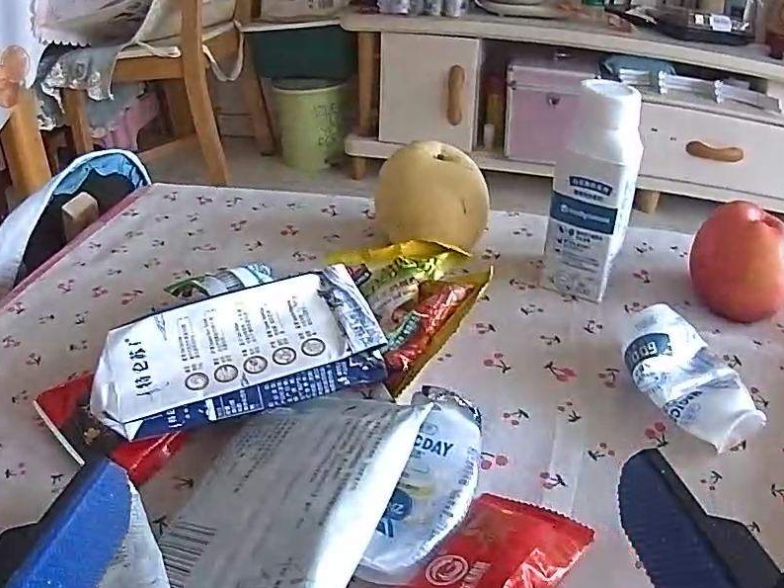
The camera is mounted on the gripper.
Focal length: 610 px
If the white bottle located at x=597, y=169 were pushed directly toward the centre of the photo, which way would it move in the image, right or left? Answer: left
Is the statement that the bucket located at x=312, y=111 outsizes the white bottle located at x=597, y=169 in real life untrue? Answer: no
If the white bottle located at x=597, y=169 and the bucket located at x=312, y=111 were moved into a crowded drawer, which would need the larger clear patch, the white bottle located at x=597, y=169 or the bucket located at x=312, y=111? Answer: the bucket
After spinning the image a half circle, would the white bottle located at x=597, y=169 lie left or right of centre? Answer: left
